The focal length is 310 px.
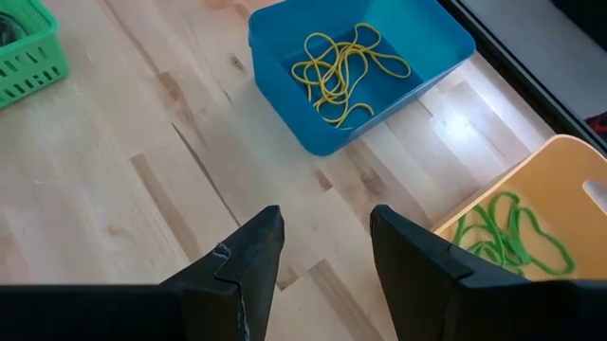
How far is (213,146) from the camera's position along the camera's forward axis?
10.51 inches

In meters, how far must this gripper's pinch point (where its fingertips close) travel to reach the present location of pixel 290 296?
0.149

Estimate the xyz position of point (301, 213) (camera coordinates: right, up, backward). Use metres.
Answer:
(-0.001, -0.039, -0.260)

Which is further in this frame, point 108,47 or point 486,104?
point 486,104

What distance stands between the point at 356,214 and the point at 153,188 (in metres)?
0.169

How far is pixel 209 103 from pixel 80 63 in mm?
117

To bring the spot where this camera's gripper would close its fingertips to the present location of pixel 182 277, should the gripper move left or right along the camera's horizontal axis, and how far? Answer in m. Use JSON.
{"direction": "left", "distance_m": 0.034}

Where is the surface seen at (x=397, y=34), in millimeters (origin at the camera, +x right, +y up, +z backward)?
(107, 148, -342)

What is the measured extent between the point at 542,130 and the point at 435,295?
38.7cm

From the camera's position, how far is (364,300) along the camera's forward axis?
0.243m

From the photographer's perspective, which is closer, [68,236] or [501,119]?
[68,236]

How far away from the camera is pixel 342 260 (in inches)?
9.92

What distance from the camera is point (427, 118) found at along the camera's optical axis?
12.83 inches

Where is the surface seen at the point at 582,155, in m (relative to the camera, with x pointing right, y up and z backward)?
(0.229, 0.009, -0.249)

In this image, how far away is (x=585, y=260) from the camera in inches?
10.77

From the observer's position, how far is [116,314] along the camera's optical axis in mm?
34

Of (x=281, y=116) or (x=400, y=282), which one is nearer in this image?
(x=400, y=282)

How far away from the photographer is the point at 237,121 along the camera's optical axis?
280 millimetres

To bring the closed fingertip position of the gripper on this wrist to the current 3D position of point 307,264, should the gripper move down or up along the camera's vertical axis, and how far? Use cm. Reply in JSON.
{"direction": "down", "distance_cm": 5.9}

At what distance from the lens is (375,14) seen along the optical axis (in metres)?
0.343

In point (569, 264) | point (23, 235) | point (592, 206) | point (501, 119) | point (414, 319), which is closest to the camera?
point (414, 319)

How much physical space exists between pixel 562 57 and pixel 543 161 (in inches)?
84.32

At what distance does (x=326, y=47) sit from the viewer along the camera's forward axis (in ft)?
1.084

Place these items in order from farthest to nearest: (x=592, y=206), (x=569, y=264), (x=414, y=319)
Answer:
(x=569, y=264)
(x=592, y=206)
(x=414, y=319)

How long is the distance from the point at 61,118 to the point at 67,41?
0.267 ft

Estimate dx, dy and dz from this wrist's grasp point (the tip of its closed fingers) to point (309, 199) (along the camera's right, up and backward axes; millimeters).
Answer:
(-4, -9, -157)

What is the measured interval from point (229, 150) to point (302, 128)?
0.217 feet
